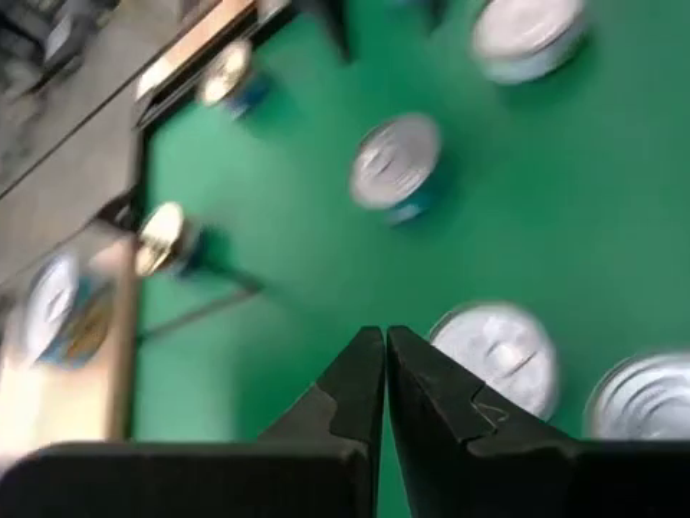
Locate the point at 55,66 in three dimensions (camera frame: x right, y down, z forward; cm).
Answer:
(-242.3, -160.6, 385.2)

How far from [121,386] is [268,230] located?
0.227 meters

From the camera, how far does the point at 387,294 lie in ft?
1.257

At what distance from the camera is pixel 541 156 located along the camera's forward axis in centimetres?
34.6

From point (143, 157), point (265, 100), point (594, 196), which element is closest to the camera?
point (594, 196)

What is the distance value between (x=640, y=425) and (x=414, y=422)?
213 millimetres

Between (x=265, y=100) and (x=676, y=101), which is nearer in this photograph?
(x=676, y=101)

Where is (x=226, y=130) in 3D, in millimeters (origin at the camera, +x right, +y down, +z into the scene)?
(-156, -169, 612)

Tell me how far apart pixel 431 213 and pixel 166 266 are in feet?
1.038

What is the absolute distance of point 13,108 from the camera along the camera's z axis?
404.3 cm

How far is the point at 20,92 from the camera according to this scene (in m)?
3.942

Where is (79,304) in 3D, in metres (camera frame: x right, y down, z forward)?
(-0.185, 0.032, 0.322)

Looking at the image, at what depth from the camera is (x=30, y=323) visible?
34.2cm

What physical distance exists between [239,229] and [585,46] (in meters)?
0.372

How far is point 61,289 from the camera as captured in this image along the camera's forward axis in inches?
13.01

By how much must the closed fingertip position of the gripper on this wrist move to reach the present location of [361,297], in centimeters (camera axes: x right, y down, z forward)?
(0.5, 1.2, 28.8)

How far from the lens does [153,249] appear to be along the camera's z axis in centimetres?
54.1

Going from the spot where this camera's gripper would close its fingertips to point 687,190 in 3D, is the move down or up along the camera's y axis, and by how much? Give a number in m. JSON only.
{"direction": "up", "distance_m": 0.062}

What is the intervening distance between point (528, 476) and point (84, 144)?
371.4 cm

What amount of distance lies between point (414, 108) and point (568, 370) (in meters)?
0.266

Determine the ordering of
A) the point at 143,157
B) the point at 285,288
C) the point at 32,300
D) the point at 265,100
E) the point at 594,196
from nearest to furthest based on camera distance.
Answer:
the point at 594,196 < the point at 32,300 < the point at 285,288 < the point at 265,100 < the point at 143,157

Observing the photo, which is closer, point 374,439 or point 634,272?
point 374,439

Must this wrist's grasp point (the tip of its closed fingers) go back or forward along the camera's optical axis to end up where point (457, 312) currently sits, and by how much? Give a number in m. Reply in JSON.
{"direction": "forward", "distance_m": 0.200}

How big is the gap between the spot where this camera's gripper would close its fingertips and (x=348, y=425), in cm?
4.9

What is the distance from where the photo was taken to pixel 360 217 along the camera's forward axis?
429mm

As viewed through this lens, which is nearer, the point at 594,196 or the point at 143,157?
the point at 594,196

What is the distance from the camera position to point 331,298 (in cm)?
41.7
